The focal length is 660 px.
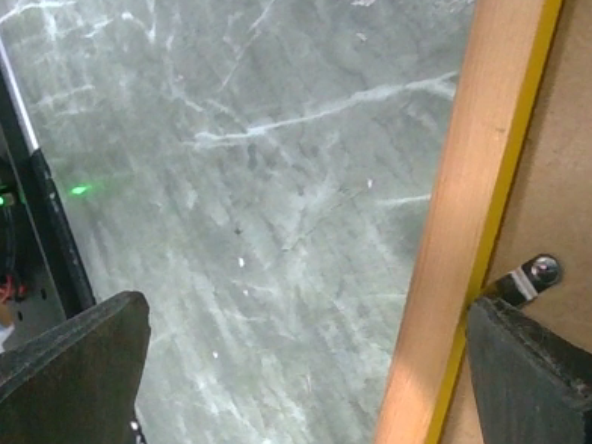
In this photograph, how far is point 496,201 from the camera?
0.141 meters

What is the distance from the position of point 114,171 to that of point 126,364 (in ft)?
0.550

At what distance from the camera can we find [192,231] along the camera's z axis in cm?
25.4

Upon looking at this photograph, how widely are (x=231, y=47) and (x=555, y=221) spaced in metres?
0.127

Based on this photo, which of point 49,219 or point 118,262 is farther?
point 49,219

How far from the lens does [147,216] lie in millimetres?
276

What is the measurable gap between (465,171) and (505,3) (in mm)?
35

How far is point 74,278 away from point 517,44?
0.261 meters

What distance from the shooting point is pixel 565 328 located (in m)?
0.139

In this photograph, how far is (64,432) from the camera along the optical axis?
10.5cm

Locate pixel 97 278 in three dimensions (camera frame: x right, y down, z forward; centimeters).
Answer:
(-9.5, 2.7, 31.9)

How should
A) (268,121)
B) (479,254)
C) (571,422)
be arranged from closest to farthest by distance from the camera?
(571,422) < (479,254) < (268,121)

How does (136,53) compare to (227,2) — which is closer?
(227,2)

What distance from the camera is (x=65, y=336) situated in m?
0.114

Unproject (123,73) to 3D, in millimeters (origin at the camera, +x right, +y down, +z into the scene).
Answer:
(-70, -61, 272)

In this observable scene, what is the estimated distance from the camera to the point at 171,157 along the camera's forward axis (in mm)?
256

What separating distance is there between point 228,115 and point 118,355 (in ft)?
0.379

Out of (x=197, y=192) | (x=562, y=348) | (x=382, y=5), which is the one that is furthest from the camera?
(x=197, y=192)

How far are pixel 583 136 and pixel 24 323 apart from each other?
321mm

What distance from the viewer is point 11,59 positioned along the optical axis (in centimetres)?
34.8

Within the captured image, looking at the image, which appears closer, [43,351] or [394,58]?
[43,351]

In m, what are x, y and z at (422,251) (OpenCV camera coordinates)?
(0.030, 0.007, 0.154)

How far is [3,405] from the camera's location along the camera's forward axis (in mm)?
86
